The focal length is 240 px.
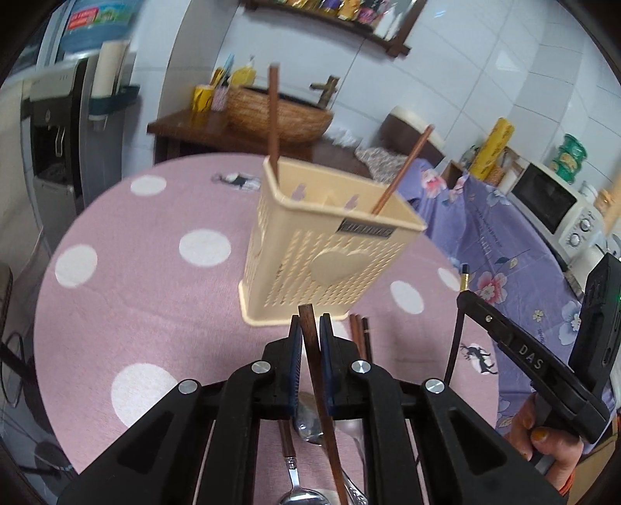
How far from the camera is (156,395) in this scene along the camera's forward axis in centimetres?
15.0

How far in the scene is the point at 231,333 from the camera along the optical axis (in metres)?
0.226

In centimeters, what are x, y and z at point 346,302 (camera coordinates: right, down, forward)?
(4.0, 4.7, 26.5)

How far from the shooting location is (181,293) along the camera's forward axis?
0.767ft

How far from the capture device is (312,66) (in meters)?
0.784

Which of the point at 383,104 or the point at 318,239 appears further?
the point at 383,104

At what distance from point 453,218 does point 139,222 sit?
0.920 metres

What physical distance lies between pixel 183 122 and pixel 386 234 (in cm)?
76.5

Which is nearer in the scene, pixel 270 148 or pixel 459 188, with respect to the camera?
pixel 270 148

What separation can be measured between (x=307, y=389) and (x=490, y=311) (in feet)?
0.593

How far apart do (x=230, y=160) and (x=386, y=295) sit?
0.443 meters

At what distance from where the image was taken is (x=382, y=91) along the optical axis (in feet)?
2.795

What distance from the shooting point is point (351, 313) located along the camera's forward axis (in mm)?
306

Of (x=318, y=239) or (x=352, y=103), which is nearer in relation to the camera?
(x=318, y=239)

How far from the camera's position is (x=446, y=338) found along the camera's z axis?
1.100ft

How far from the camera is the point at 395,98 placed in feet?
2.849

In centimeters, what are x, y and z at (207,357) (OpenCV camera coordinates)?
(-9.9, 9.2, 19.7)
